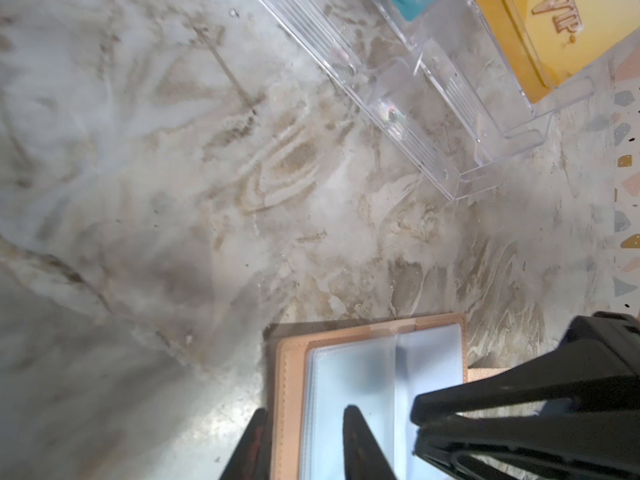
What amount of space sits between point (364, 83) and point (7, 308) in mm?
179

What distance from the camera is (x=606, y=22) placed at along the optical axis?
170 mm

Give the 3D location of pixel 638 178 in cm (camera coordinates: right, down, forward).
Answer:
(57.6, -10.4, 57.9)

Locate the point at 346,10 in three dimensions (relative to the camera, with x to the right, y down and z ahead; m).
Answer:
(0.014, -0.116, 0.171)

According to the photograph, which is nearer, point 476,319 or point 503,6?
point 503,6

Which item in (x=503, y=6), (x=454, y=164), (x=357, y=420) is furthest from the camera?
(x=454, y=164)

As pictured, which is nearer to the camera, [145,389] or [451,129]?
[145,389]

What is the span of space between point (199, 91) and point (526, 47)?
0.577 feet

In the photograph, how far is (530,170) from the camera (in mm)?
321

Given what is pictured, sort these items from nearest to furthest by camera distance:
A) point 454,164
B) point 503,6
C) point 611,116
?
point 503,6 → point 454,164 → point 611,116

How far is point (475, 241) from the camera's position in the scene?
0.810 feet

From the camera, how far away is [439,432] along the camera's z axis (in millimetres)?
114

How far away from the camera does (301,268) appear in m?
0.144

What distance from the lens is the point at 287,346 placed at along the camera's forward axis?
12.7 centimetres

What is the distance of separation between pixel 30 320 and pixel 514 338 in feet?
1.112

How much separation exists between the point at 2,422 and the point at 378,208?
17.3 cm

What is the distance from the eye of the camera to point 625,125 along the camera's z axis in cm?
59.9

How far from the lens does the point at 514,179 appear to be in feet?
0.969

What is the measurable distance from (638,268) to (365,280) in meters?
0.670

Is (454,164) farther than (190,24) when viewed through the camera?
Yes

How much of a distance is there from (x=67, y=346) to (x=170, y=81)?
3.64 inches

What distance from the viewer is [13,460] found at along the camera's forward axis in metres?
0.080

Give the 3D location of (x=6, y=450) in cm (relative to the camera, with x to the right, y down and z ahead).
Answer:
(-9.0, 5.6, 7.9)
